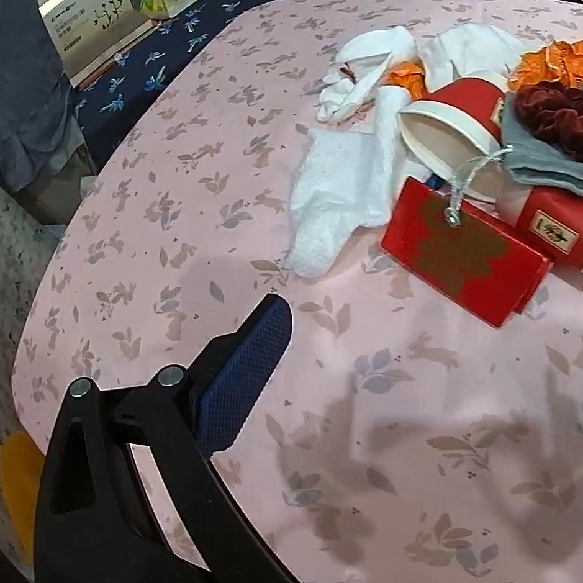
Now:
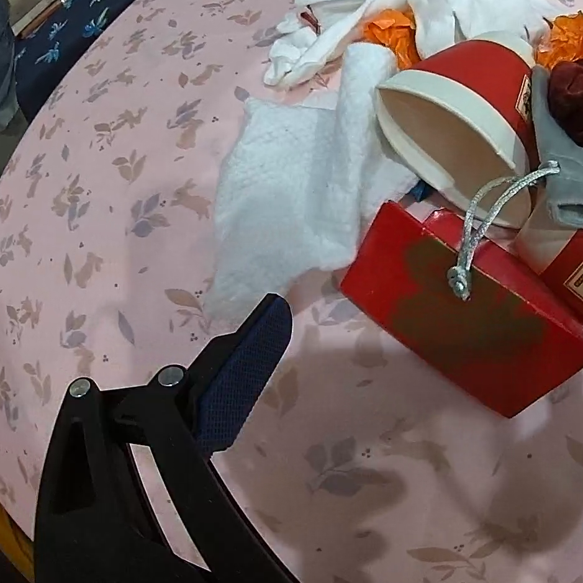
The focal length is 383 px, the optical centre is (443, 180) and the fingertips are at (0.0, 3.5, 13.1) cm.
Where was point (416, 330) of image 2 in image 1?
[431, 266]
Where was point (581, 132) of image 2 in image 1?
[537, 130]
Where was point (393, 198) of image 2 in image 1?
[411, 177]
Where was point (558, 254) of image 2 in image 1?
[522, 207]
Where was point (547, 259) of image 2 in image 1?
[516, 213]
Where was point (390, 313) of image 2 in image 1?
[412, 256]
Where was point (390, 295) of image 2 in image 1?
[412, 242]
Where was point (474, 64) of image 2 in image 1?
[463, 93]
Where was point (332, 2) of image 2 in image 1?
[363, 59]
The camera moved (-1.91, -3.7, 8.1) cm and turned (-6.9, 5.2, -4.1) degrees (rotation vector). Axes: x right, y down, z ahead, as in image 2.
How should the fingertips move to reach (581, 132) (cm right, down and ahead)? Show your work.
Same point in image 1: (537, 130)
Lens distortion: small
Without the rotation = (537, 130) rotated by (6.9, -5.2, 4.1) degrees = (507, 89)
Disparity in x = 507 - 581 = -74 px
Pixels from centre = 507 - 443 = 64 px
Depth = (focal length * move right - pixels from centre * move ahead) / disparity = (383 * (-1.91) - 64 * 8.1) / (-74) = (-731.53 - 518.4) / (-74) = -1249.93 / (-74) = 16.9 cm
Right of the camera: about 6.4 cm
Down from the camera: about -2.2 cm
From the fingertips = (right, down, depth) - fingertips = (6.4, -2.2, 16.9) - (0.0, 3.5, 13.1) = (6.4, -5.7, 3.8) cm
If I closed now, would that point be between the fingertips? no
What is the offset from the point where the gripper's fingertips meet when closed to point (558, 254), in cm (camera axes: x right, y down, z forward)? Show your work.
Same point in image 1: (522, 207)
Lens distortion: small
Without the rotation = (522, 207) rotated by (6.9, -5.2, 4.1) degrees = (486, 165)
Disparity in y = 165 - 254 = -89 px
Pixels from centre = 165 - 180 = -15 px
Depth = (focal length * move down - pixels from centre * move ahead) / disparity = (383 * (-3.7) - (-15) * 8.1) / (-89) = (-1417.1 - (-121.5)) / (-89) = -1295.6 / (-89) = 14.6 cm
Right of the camera: about 4.6 cm
Down from the camera: about 2.9 cm
From the fingertips = (right, down, depth) - fingertips = (4.6, 2.9, 14.6) - (0.0, 3.5, 13.1) = (4.6, -0.6, 1.5) cm
If I closed now, would that point be between the fingertips? no
